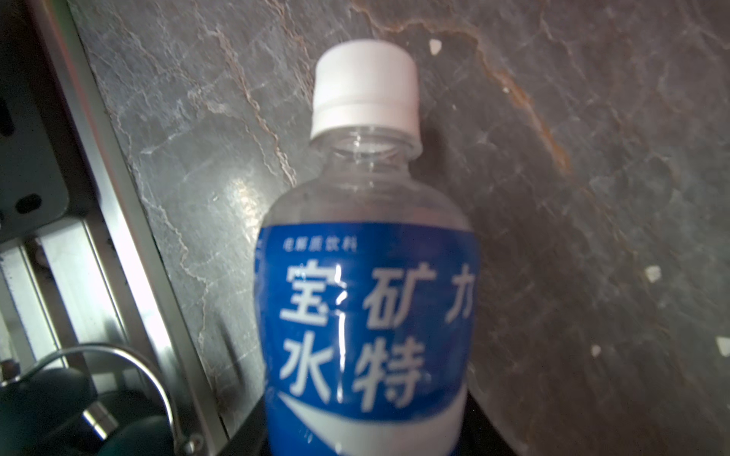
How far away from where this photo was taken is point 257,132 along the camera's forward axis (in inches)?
4.62

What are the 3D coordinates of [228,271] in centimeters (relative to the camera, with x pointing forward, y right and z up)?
(11.7, -6.0, -2.1)

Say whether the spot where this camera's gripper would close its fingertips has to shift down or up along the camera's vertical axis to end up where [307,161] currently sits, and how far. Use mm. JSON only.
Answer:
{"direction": "up", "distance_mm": 76}

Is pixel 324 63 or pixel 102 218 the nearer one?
pixel 324 63

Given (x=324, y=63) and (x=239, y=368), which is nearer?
(x=324, y=63)

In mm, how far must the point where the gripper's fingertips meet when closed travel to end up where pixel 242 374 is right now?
60

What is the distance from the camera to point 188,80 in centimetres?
11.7

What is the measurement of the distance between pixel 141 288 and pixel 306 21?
0.136 metres

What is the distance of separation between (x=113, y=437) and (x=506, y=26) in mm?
215

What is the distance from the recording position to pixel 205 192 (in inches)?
4.60

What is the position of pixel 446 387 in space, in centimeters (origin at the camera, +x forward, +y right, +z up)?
(5.3, 1.8, -3.2)

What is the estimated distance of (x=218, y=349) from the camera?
0.117 m

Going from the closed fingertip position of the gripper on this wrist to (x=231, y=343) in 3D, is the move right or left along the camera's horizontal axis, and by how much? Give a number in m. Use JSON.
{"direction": "left", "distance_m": 0.058}

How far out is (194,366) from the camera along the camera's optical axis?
4.62 inches

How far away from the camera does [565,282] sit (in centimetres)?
12.0

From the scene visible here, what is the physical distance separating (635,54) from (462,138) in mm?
90

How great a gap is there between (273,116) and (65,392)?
0.122 metres

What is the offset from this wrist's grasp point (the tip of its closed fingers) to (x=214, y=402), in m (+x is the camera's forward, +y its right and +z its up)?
(0.023, -0.066, -0.028)

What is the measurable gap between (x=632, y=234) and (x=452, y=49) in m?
0.118

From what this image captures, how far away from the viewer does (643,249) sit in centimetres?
12.1

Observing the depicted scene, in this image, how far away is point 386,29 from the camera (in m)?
0.118

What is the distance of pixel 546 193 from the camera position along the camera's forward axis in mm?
120

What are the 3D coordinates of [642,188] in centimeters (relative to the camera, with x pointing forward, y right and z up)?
(12.1, 13.3, 1.5)

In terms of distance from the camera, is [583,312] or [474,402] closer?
[474,402]

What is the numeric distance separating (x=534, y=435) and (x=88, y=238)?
0.221m
